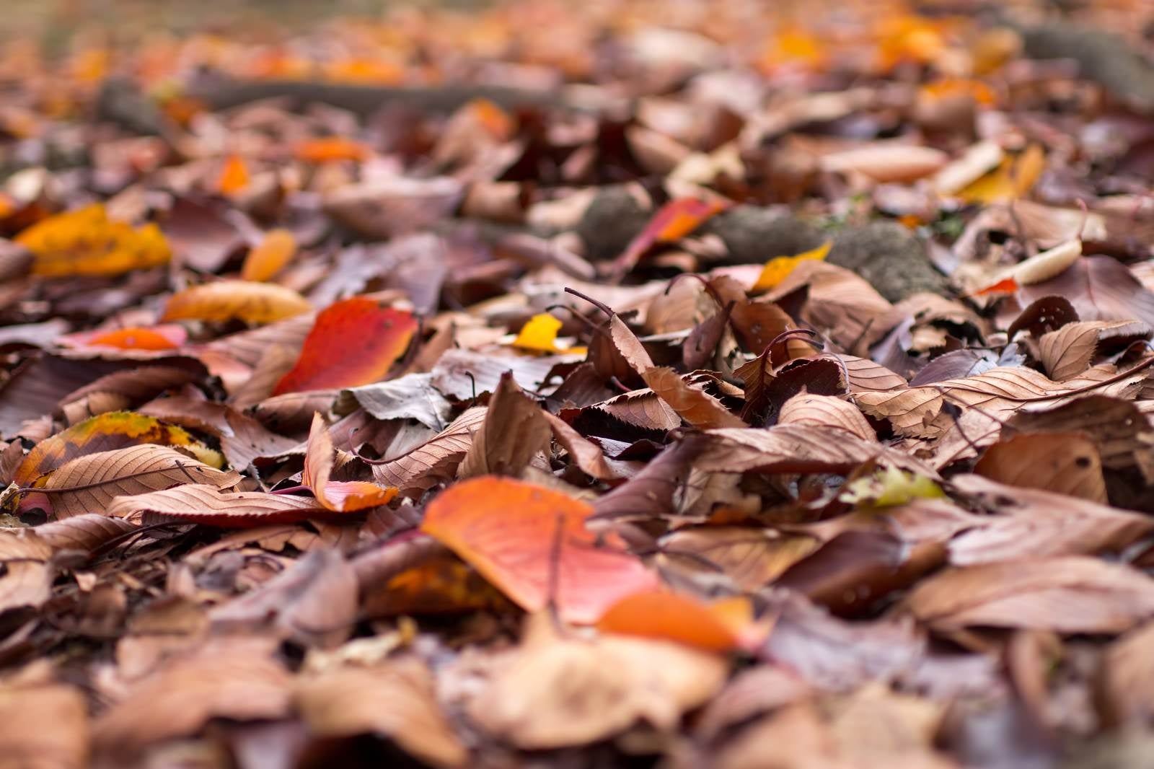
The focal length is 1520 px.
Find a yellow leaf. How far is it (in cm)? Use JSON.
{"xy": [92, 245], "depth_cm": 79.1}
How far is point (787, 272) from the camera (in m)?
0.639
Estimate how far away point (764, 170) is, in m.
0.840
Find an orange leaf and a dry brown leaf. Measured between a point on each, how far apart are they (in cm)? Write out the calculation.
Orange leaf: pixel (534, 545), depth ≈ 45.8 cm
Dry brown leaf: pixel (591, 688), depth ≈ 41.2 cm
Offset in the image plane ≈ 3.8 cm
Depth offset = 45.8 - 41.2 = 4.6 cm
Distance = √(offset in the image plane² + depth offset²) = √(3.8² + 4.6²) = 6.0 cm
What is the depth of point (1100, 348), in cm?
56.4
